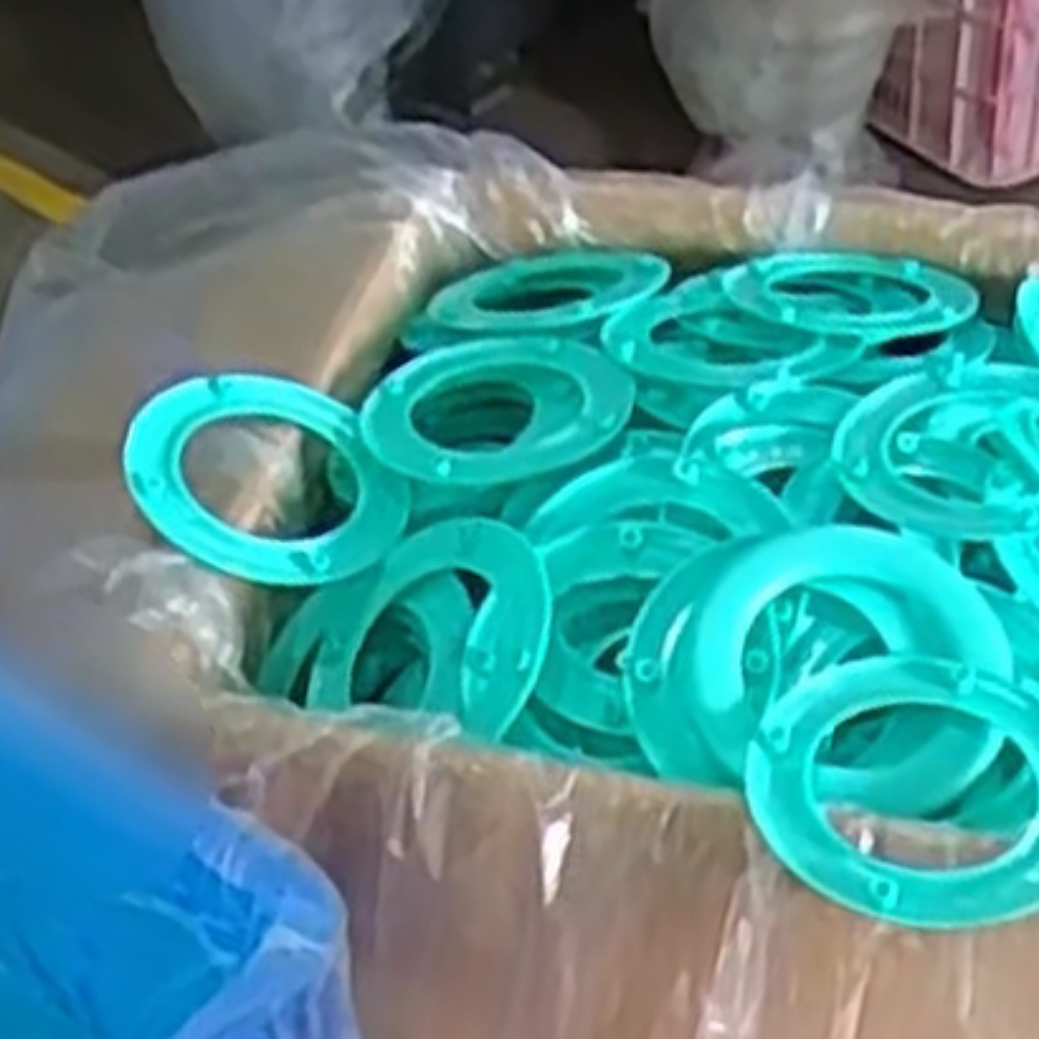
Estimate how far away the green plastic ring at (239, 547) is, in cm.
73.1
